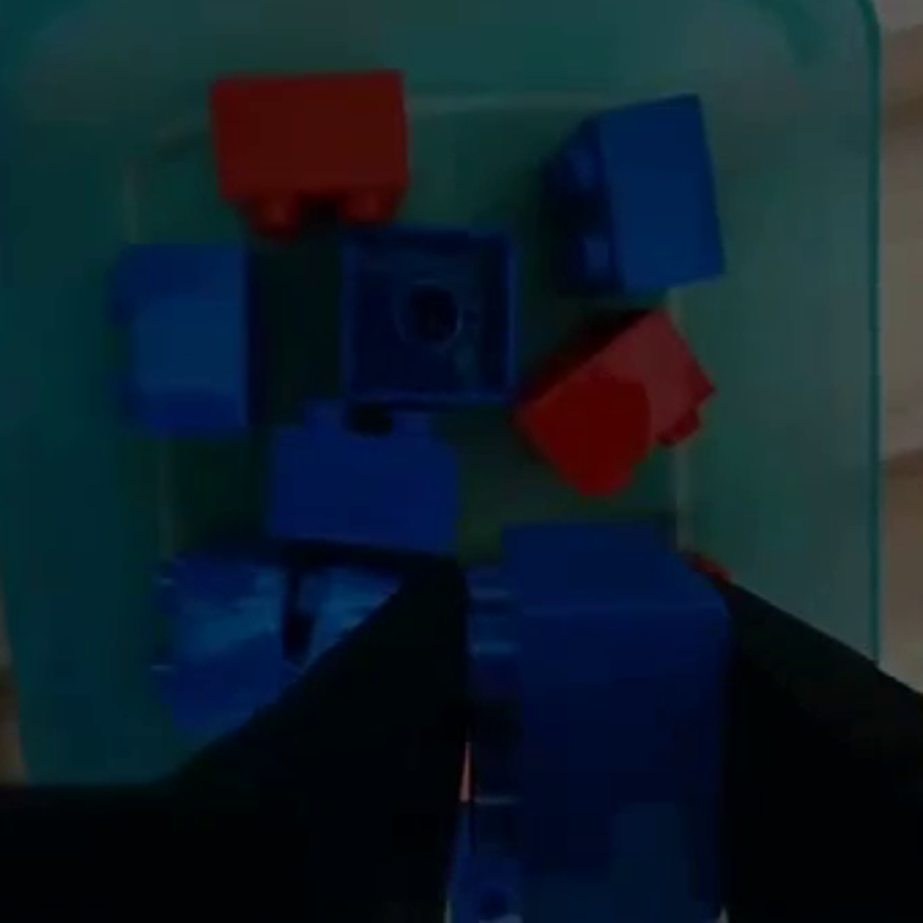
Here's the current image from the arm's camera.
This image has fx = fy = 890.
Prompt: If the image were rotated 180 degrees, which side of the blue block at pixel 628,173 would the red block at pixel 305,130 be on, right or left?
Response: Right

Prompt: If the image were rotated by 180 degrees, would the blue block at pixel 628,173 lie to the left or right of the red block at pixel 305,130?
Response: Left

